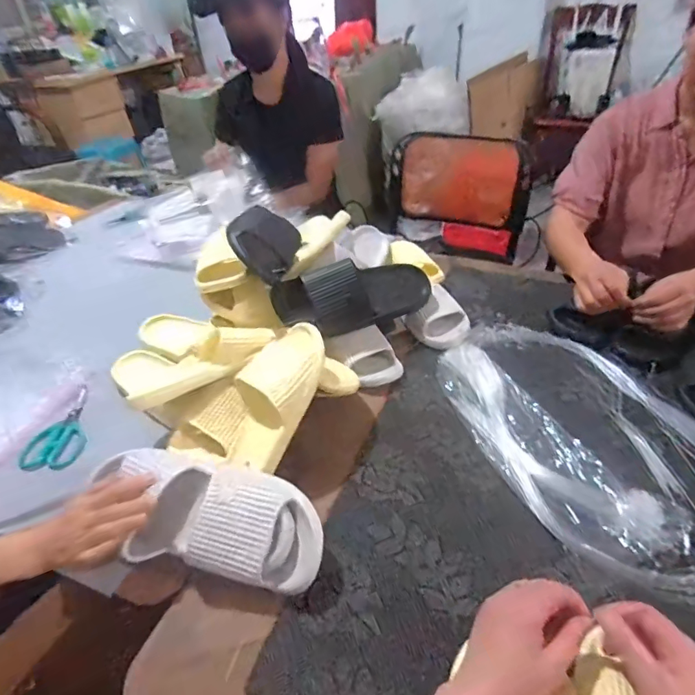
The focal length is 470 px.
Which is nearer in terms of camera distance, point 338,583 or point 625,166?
point 338,583

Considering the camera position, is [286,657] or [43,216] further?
[43,216]

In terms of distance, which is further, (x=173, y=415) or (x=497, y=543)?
(x=173, y=415)

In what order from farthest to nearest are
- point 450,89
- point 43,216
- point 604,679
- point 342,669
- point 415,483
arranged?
1. point 450,89
2. point 43,216
3. point 415,483
4. point 342,669
5. point 604,679

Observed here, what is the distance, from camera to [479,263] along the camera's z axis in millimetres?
1103

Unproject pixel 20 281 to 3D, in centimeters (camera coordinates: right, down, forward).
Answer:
(-70.8, -14.2, 102.5)

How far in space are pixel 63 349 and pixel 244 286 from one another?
0.396 metres

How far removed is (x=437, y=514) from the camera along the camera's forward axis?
23.59 inches

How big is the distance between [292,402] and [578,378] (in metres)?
0.484

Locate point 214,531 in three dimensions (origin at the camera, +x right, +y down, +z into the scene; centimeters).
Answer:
(-14.5, 20.1, 51.7)

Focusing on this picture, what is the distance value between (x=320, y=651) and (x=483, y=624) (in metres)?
0.171

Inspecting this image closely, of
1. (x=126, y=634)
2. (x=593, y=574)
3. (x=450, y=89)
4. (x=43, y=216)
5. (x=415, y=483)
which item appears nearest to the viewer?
(x=593, y=574)

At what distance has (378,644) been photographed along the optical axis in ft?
1.598

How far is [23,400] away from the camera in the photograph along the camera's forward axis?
2.557 feet

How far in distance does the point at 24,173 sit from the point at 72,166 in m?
0.163

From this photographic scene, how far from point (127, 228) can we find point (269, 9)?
0.655 m

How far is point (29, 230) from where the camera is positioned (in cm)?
117.6

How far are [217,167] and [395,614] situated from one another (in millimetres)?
1112

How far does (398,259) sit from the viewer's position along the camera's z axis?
98.0 centimetres

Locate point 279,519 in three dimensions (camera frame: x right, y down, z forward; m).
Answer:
(-0.075, 0.191, 0.523)

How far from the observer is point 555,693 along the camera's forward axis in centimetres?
39.3

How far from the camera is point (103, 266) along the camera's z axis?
3.614 feet

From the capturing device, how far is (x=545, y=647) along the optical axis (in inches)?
15.92
